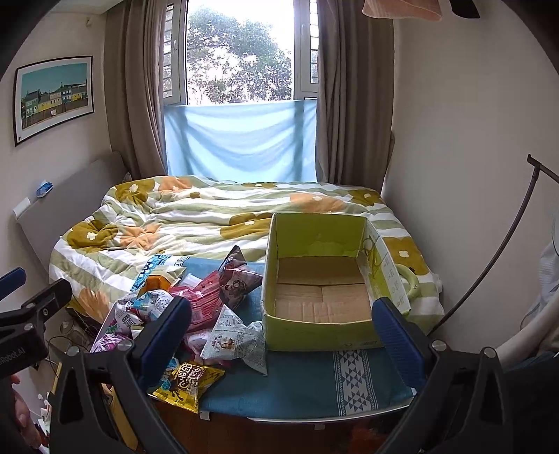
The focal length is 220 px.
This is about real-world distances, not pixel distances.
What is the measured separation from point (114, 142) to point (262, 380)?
5.938 feet

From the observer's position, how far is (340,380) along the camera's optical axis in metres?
0.29

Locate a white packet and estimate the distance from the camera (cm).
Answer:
[237, 339], 30.1 cm

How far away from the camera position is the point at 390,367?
0.942 feet

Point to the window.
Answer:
(240,52)

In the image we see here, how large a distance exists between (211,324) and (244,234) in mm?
575

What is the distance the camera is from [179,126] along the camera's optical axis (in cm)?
134.0

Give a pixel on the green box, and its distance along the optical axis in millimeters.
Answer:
(320, 279), 476 millimeters

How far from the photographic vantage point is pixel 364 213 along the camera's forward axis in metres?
1.04

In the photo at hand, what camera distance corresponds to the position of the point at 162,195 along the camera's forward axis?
1.15m

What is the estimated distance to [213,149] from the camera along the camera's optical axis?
4.786 ft

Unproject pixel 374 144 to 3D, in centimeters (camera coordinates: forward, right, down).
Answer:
(125.2, 63.8, -63.0)

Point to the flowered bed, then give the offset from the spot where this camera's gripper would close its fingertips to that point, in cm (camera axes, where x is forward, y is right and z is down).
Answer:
(216, 216), offset (88.5, -30.9, -13.7)

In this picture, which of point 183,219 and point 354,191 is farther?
point 354,191

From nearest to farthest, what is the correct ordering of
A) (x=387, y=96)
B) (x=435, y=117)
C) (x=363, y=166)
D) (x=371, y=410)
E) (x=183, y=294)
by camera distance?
(x=371, y=410)
(x=183, y=294)
(x=435, y=117)
(x=387, y=96)
(x=363, y=166)

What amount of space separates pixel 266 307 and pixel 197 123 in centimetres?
151.6

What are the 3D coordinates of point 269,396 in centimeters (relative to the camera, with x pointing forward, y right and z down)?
(27.3, -1.5, 25.4)

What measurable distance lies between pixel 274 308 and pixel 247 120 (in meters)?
1.38

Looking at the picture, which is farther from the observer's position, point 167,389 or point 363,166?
point 363,166

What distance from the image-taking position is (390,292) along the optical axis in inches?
13.61

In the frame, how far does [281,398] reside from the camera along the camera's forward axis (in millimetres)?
269
